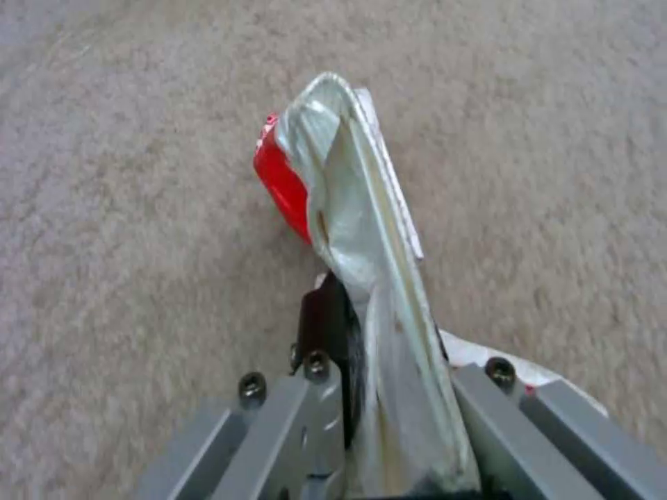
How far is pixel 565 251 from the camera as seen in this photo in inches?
5.32

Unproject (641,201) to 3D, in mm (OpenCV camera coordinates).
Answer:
(129, -14, 142)

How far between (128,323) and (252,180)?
6.3cm

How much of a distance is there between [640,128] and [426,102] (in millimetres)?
96

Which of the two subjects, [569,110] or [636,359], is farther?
[569,110]

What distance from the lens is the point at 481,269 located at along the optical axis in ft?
0.44

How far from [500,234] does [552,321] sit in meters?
0.03

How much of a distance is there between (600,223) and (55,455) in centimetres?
21.2

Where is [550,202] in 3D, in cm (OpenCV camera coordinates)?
(9.1, -1.4, 14.2)

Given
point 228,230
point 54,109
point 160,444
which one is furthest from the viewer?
point 54,109

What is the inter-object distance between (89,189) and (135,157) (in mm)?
21

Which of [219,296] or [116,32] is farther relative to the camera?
[116,32]

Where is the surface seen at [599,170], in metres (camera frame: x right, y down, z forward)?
(0.116, -0.025, 0.147)

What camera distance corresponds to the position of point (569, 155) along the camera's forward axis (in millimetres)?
150

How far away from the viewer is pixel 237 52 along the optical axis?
0.17 meters

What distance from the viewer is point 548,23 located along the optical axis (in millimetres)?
178

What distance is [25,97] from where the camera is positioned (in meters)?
0.17

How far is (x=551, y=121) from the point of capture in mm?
156

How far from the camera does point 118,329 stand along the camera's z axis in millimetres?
127

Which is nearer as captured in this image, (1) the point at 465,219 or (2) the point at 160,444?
(2) the point at 160,444

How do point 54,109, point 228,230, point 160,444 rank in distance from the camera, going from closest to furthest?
point 160,444
point 228,230
point 54,109

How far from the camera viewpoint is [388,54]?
17.1 centimetres

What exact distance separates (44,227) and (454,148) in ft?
0.58
